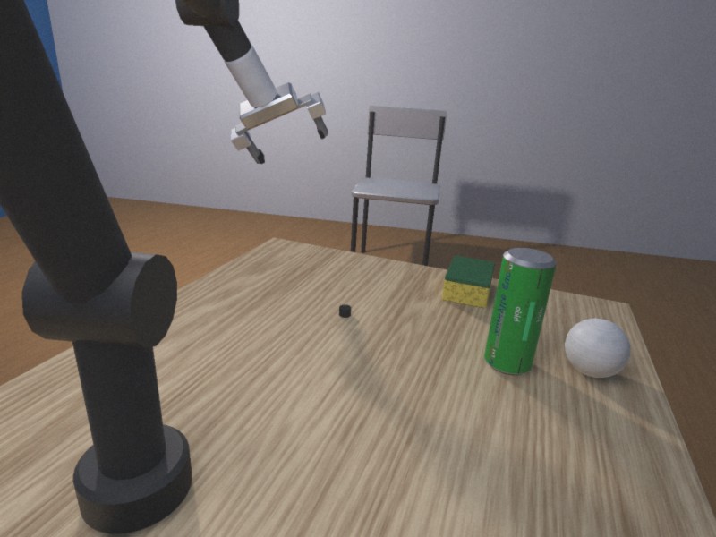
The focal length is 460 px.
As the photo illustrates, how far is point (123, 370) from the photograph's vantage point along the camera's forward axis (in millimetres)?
281

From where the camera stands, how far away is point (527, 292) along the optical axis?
46.7cm

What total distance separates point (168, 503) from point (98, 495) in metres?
0.045

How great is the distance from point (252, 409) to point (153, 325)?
185 millimetres

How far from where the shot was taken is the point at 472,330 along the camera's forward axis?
1.961ft

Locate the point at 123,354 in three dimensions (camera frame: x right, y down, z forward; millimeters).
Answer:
(-141, 52, 278)

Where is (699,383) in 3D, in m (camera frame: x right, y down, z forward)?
(1.278, 0.430, 1.723)

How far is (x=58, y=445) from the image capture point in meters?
0.379

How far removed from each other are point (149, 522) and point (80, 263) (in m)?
0.189

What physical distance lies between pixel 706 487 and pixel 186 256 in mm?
2431

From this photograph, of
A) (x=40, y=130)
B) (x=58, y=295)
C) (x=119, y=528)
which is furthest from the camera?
(x=119, y=528)

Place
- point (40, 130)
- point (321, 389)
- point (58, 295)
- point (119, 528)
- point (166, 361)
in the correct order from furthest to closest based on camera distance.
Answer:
point (166, 361)
point (321, 389)
point (119, 528)
point (58, 295)
point (40, 130)

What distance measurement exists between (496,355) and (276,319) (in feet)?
0.898

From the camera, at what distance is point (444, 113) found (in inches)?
96.49

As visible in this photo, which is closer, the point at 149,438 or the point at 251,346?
the point at 149,438

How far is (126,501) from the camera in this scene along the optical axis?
0.298 meters

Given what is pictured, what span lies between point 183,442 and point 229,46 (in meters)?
0.503

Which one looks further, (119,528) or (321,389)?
(321,389)

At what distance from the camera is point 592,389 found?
0.494 m

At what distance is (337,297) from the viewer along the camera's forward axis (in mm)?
665

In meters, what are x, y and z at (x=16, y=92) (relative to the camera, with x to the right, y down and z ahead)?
(-0.134, -0.069, 0.180)

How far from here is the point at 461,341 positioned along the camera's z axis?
0.571 meters

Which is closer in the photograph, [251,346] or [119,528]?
[119,528]
